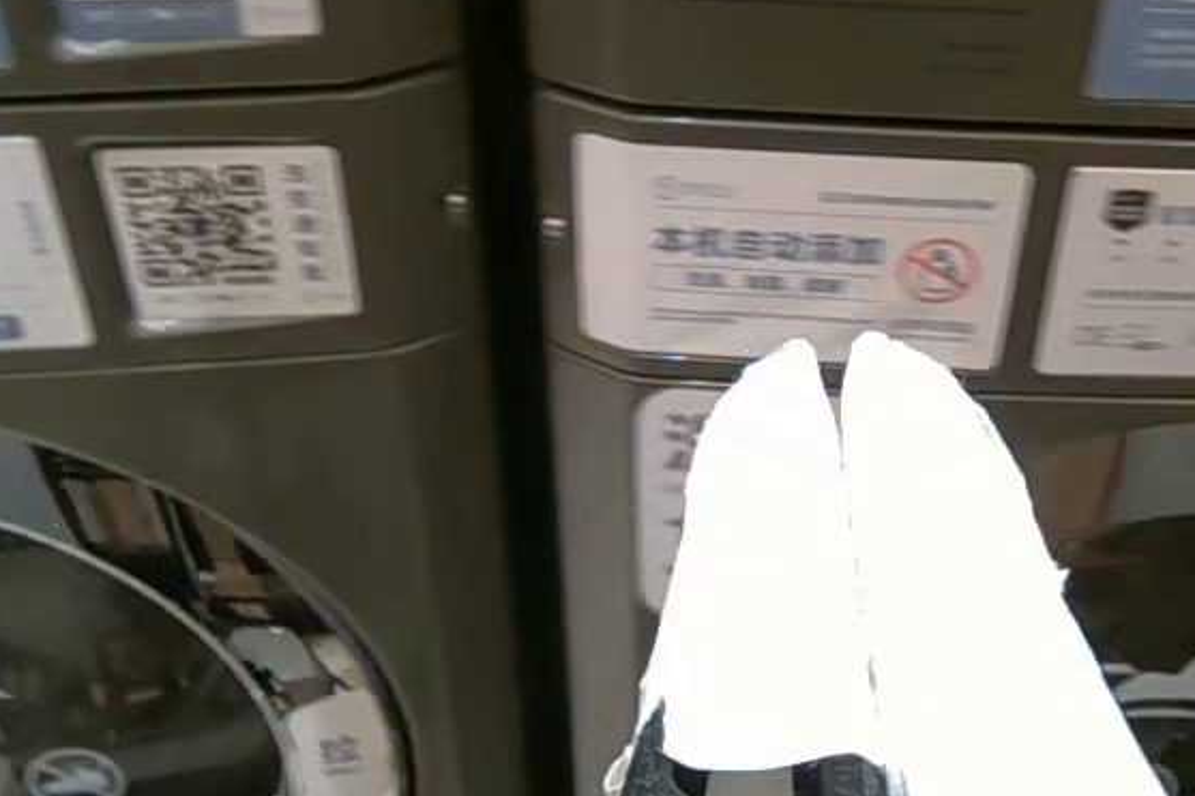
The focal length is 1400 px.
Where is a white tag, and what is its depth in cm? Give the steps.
Pixel: (747, 247)
Opposite edges: (575, 240), (1016, 270)
Size in pixels = √((1016 - 575)² + (270 - 240)²) = 442 px
Actual size ≈ 19.2 cm
Distance = focal length × actual size / size in pixels = 1400 × 19.2 / 442 = 60.8 cm
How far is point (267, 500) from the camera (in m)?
0.706
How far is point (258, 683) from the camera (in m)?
0.786
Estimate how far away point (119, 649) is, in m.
0.770
